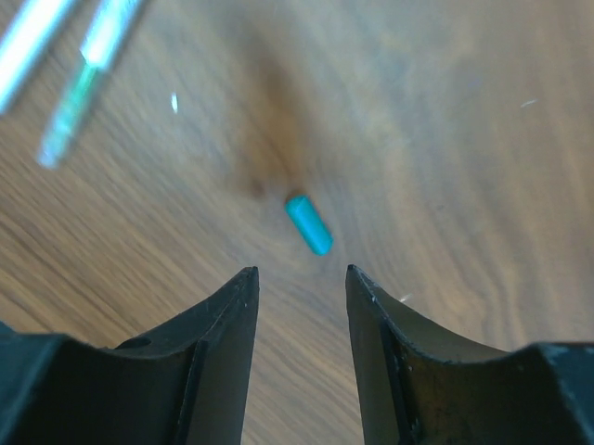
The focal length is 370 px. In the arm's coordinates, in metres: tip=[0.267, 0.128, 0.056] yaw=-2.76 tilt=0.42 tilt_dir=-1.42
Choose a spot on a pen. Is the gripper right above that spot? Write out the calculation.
Pen: pixel (114, 18)
Spot straight below the gripper: (294, 229)
Gap right in the picture ≈ -0.065 m
Gap up in the picture ≈ 0.093 m
Picture right, in the arm's axes = (cos(yaw), sin(yaw)) = (cos(-2.76), sin(-2.76)) = (-0.928, -0.372)
Picture up, in the arm's axes = (-sin(yaw), cos(yaw)) = (0.372, -0.928)
Move = gap right * picture right + gap up * picture up = -0.065 * (-0.928, -0.372) + 0.093 * (0.372, -0.928) = (0.095, -0.062) m
Goal = tip + move = (0.267, 0.128) + (0.095, -0.062) = (0.362, 0.066) m
Length of the move = sqrt(0.095^2 + (-0.062)^2) = 0.113 m
Lined up (within 0.02 m)? 0.113 >= 0.02, so no
